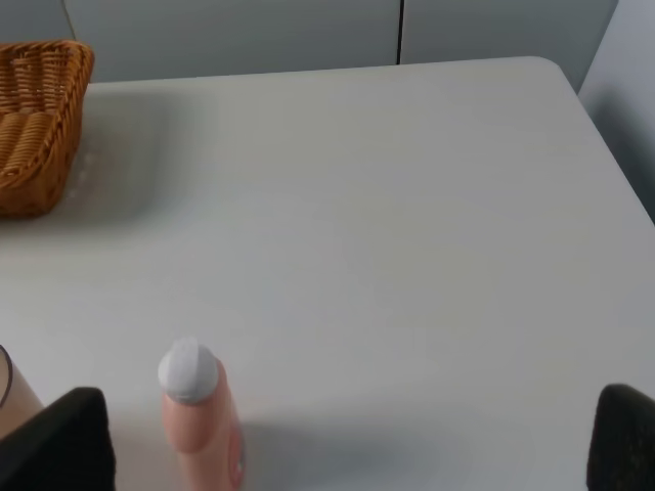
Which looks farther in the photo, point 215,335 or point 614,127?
point 614,127

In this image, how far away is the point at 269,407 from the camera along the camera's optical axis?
40.3 centimetres

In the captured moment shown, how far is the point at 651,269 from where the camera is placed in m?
0.474

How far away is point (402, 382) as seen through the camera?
413mm

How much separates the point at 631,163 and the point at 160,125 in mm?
518

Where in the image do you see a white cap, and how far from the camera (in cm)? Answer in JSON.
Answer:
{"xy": [188, 368], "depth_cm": 30.2}

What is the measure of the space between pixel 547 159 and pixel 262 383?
1.081 feet

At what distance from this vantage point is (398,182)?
0.543m

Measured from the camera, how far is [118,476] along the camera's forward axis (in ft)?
1.232

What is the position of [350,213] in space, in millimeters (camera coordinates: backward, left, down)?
(-518, -21, -31)

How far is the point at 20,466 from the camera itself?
88mm

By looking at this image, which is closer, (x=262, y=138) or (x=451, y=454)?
(x=451, y=454)

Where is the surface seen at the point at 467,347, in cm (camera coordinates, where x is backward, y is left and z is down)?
(-43.0, -9.9, 6.8)

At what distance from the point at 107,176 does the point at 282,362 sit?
0.252m

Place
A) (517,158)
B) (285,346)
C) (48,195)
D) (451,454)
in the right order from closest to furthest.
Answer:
(451,454) → (285,346) → (48,195) → (517,158)

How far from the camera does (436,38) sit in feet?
2.532

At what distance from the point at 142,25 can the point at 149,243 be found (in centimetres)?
37.5

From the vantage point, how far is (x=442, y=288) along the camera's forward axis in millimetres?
464
